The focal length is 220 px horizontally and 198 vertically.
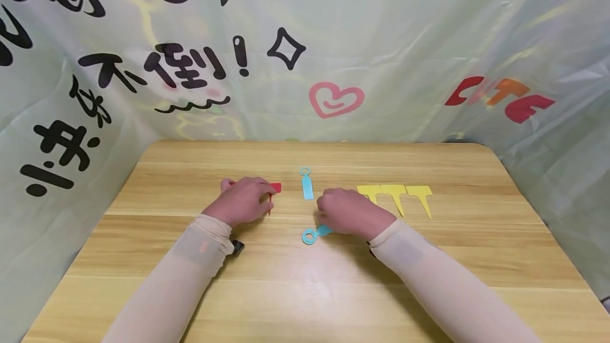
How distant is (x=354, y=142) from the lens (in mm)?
659

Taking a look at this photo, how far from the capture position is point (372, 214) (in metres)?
0.356

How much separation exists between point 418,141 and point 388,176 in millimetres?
180

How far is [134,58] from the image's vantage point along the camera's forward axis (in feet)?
1.416

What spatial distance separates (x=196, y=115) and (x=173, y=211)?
0.884 feet

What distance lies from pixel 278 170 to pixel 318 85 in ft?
0.831

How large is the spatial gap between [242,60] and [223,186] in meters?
0.288

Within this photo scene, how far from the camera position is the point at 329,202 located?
406mm

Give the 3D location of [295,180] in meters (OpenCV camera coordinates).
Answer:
(-0.014, 0.025, 0.576)

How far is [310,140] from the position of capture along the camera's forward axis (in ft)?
2.167

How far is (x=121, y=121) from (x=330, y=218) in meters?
0.549

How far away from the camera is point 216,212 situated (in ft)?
1.304

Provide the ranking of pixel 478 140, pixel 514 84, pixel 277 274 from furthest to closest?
pixel 478 140
pixel 514 84
pixel 277 274

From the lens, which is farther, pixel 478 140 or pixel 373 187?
pixel 478 140

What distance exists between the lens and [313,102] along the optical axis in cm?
51.8

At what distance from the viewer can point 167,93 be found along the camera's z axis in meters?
0.507

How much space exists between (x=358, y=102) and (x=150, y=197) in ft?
1.822

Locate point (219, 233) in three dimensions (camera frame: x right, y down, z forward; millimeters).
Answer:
(-138, 116, 379)

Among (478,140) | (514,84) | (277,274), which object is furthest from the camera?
(478,140)

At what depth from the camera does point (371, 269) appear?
43.9 centimetres

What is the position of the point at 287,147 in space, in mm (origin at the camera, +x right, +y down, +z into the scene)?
(-40, -79, 651)

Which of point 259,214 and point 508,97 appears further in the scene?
point 508,97

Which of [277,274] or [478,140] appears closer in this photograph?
[277,274]
